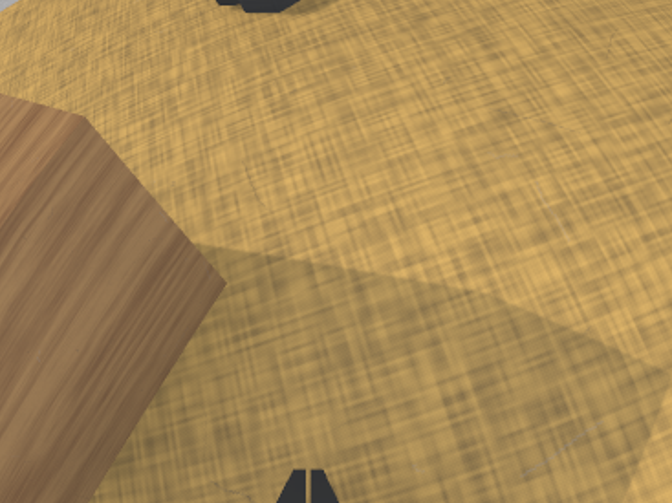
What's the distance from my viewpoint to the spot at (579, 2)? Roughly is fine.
16 centimetres.
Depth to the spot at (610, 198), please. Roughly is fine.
13 centimetres.
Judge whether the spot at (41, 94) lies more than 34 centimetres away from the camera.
Nope.
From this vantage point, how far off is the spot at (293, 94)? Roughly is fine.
17 centimetres.
